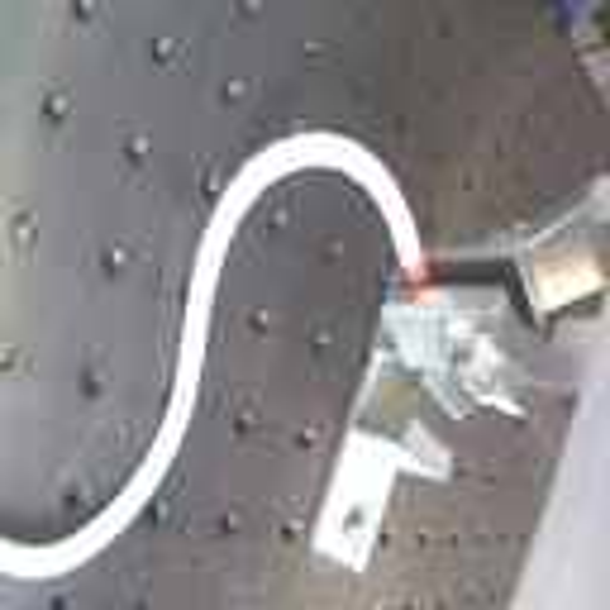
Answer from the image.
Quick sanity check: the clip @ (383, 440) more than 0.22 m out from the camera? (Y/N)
N

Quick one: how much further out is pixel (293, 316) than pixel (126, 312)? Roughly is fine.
0.03 m

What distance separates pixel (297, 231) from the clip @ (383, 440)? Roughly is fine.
0.06 m

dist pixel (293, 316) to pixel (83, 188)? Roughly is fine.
0.07 m

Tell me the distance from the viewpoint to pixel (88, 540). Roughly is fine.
0.12 m

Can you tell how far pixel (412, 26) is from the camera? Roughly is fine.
0.20 m

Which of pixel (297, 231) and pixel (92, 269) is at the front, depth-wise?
Pixel (92, 269)

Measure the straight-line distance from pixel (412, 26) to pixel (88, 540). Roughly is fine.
0.19 m

